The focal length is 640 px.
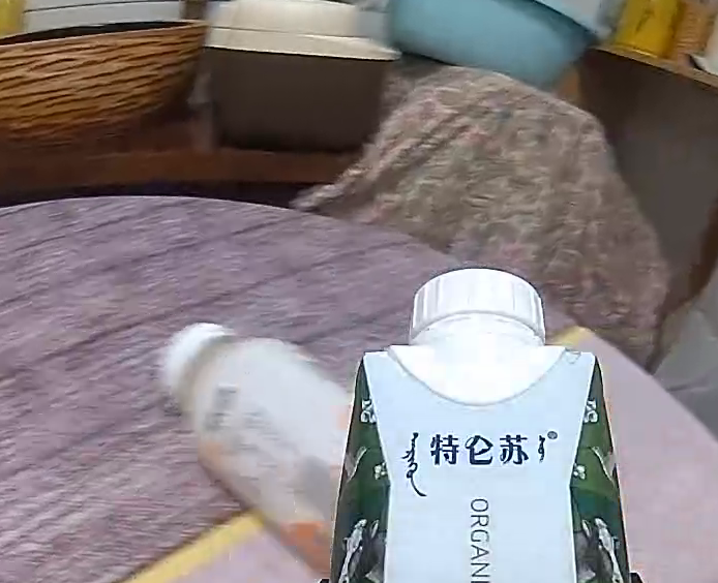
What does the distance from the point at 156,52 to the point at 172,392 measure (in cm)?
64.0

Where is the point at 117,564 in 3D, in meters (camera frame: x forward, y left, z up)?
(0.218, 0.098, -0.099)

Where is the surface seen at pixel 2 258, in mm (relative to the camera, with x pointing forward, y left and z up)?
(442, 279, 39)

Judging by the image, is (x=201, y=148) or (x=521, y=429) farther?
(x=201, y=148)

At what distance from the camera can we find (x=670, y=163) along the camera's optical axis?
46.15 inches

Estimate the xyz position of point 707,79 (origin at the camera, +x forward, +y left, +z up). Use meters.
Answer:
(0.847, -0.513, 0.360)

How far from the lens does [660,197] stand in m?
1.202

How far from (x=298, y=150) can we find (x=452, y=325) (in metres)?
0.702

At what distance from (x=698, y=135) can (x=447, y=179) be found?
614mm

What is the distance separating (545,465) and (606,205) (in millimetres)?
901

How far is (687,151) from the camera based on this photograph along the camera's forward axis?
3.680 feet

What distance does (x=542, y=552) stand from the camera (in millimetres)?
84

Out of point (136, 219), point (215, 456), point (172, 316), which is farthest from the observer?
point (136, 219)

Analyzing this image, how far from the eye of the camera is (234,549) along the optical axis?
23.3 centimetres

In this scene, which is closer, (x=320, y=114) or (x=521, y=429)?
(x=521, y=429)

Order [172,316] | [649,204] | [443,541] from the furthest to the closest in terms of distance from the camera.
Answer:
[649,204], [172,316], [443,541]

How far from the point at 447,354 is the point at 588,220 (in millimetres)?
859

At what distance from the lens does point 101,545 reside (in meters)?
0.226

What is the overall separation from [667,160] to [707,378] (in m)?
0.632

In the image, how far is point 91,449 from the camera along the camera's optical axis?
275 mm

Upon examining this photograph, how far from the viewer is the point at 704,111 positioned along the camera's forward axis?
107.9cm

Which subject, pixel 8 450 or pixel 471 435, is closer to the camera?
pixel 471 435

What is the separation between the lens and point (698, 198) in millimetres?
1082
